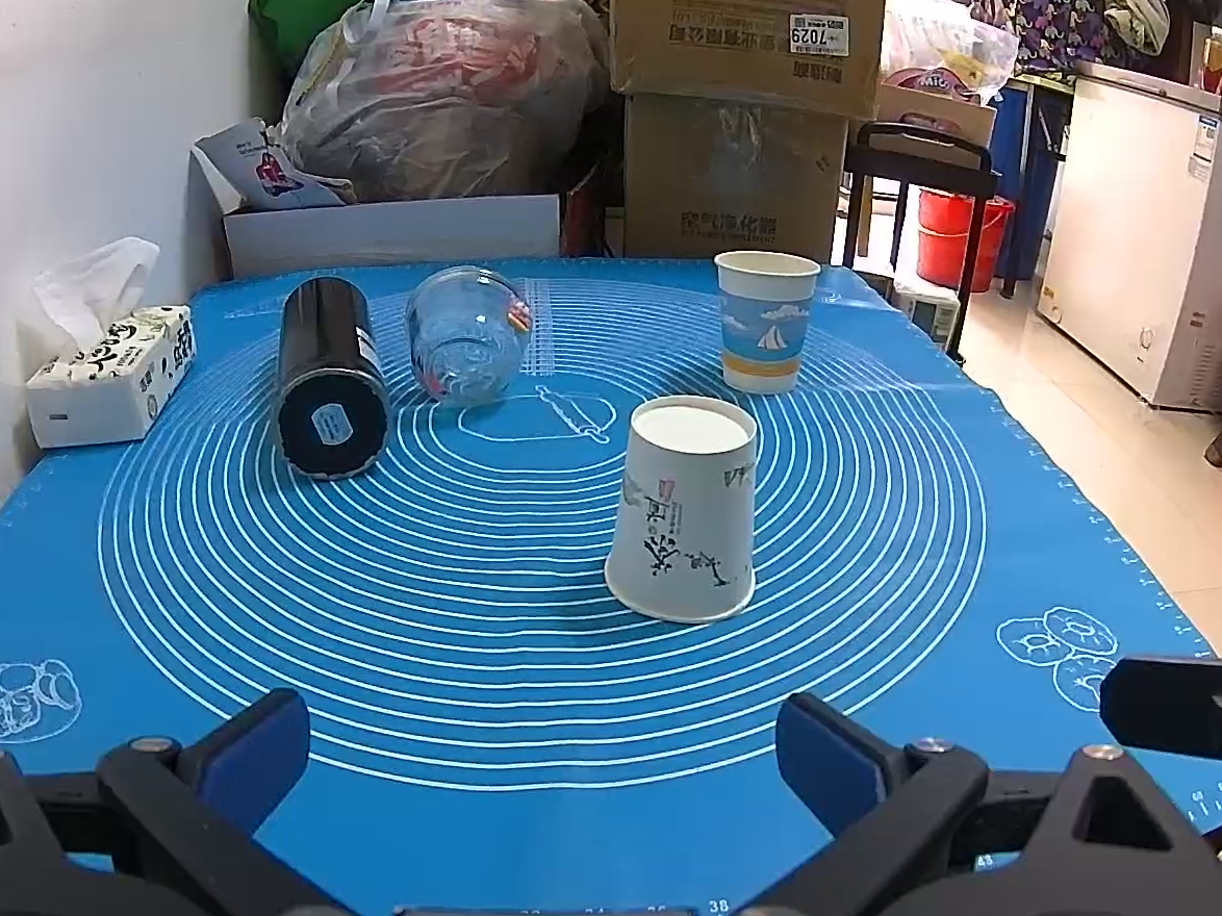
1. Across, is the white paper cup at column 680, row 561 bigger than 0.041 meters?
yes
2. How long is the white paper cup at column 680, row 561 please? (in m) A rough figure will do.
0.10 meters
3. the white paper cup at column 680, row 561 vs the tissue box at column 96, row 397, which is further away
the tissue box
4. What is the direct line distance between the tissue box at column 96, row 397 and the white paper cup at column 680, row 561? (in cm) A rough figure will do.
39 centimeters
